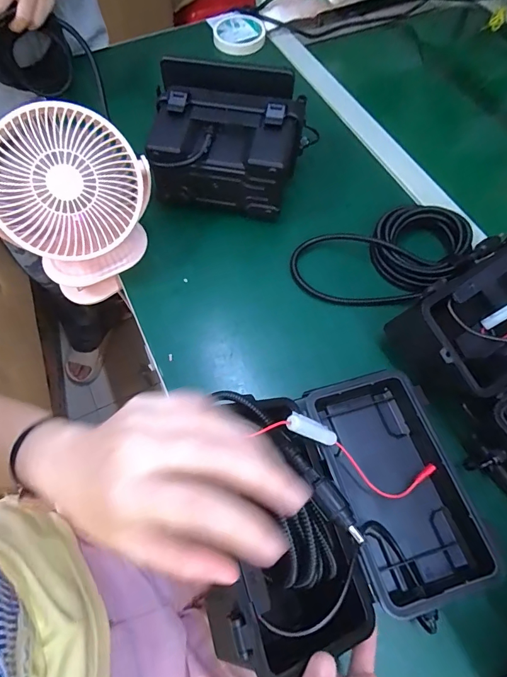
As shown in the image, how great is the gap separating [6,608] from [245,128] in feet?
1.594

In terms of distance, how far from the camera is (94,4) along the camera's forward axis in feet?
2.025

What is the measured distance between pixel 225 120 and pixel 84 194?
183 millimetres

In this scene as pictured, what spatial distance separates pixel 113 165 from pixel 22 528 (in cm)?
39.1

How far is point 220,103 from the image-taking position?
0.455 metres

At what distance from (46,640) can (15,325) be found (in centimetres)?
60.8

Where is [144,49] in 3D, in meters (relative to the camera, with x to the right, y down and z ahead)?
(-0.195, -0.510, 0.684)

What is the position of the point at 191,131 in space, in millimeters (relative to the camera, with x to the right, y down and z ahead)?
(-73, -237, 448)

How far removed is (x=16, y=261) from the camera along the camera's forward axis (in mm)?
814

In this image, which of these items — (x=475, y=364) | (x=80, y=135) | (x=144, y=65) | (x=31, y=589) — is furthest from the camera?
(x=144, y=65)

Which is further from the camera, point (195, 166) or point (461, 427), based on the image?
point (195, 166)

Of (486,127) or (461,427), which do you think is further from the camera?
(486,127)

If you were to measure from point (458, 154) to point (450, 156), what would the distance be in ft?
0.051

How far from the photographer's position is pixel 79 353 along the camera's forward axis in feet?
3.592

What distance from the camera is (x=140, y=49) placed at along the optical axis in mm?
683

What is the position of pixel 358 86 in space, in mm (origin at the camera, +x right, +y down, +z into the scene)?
(227, -554, 884)

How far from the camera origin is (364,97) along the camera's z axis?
906 mm

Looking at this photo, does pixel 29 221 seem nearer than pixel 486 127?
Yes

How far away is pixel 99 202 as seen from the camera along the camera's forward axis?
39.5 centimetres

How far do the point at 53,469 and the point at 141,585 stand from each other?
26.4cm

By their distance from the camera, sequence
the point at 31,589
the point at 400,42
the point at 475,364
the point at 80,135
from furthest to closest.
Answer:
the point at 400,42 > the point at 475,364 > the point at 80,135 > the point at 31,589

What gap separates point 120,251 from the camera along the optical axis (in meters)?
0.476

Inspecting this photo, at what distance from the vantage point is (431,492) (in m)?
0.356
